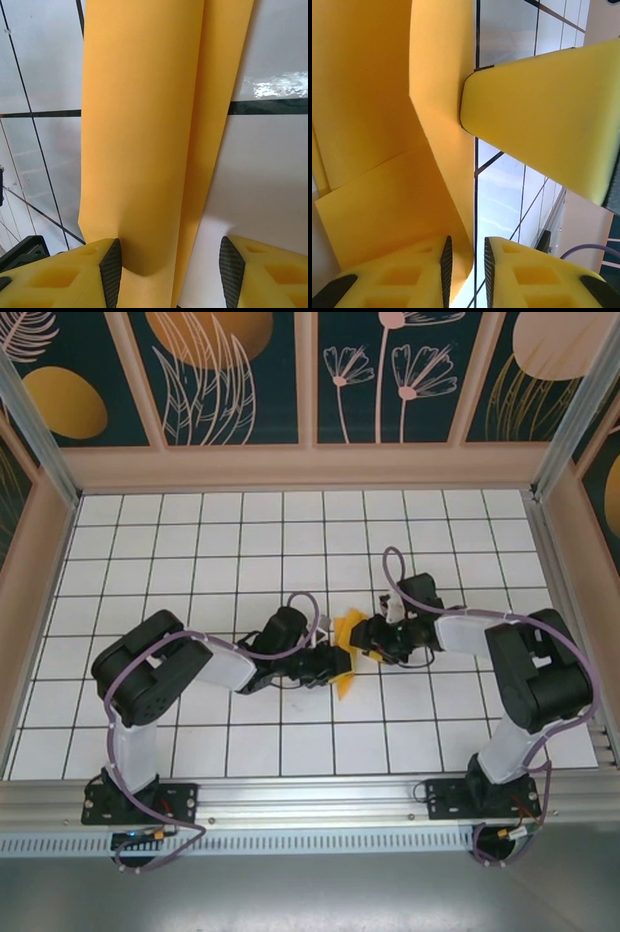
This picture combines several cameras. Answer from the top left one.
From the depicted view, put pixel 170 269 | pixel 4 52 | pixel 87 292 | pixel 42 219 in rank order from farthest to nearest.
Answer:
pixel 42 219 > pixel 4 52 > pixel 170 269 > pixel 87 292

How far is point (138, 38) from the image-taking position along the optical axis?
0.227 ft

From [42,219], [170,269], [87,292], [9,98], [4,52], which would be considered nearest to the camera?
[87,292]

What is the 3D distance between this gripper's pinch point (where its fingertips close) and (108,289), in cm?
2.5

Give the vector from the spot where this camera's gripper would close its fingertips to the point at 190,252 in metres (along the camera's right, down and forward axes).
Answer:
(0.009, 0.006, 0.014)

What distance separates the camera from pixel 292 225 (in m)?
0.07

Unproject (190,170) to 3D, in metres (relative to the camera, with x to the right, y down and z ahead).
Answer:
(0.013, 0.006, 0.089)

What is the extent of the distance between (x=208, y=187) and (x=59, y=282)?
2.16 inches

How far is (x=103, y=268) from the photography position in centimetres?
7.5

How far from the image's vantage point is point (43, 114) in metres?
0.18

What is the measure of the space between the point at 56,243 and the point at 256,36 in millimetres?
259

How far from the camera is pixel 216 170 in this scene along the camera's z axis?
0.279ft

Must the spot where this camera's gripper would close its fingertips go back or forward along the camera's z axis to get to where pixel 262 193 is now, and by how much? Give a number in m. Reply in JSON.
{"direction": "back", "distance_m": 0.018}

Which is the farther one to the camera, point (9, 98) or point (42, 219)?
point (42, 219)

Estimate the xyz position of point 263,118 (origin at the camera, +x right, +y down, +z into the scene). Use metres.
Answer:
(0.030, -0.010, 0.068)

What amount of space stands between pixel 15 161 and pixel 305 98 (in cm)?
28.9

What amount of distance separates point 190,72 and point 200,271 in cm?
8.2

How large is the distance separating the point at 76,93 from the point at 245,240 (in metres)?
0.11

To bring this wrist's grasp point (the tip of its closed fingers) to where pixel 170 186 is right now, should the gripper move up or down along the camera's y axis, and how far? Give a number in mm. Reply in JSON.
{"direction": "up", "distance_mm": 25}

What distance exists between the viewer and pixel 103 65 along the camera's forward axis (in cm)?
7.9

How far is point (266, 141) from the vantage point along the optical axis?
0.07 metres

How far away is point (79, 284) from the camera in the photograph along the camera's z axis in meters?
0.06

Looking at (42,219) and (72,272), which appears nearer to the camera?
(72,272)

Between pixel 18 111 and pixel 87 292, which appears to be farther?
pixel 18 111

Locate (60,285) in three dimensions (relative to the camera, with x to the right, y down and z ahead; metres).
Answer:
(-0.027, 0.037, 0.072)

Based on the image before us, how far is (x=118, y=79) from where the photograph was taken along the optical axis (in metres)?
0.08
